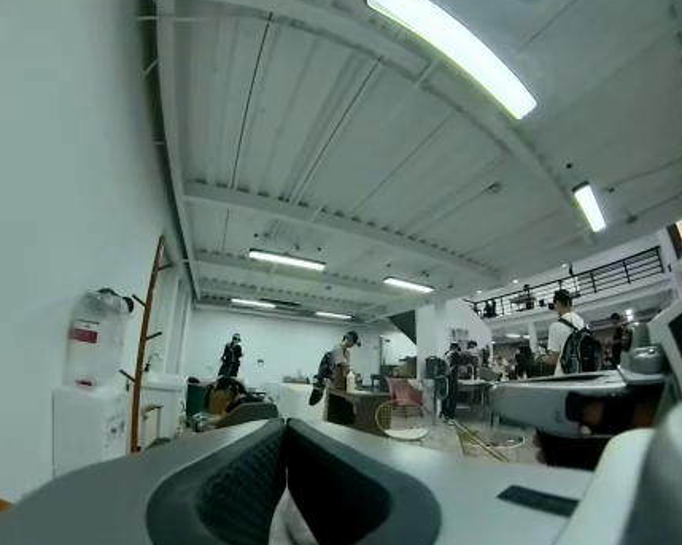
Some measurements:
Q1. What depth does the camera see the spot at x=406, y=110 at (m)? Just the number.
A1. 1.84

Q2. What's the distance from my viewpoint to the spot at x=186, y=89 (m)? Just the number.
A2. 1.40

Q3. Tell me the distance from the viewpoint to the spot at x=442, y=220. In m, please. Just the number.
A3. 3.34

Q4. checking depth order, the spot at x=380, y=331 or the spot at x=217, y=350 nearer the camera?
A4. spot at x=217, y=350

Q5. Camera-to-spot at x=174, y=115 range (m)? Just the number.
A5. 1.37

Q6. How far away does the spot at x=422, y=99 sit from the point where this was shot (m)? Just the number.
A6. 1.74

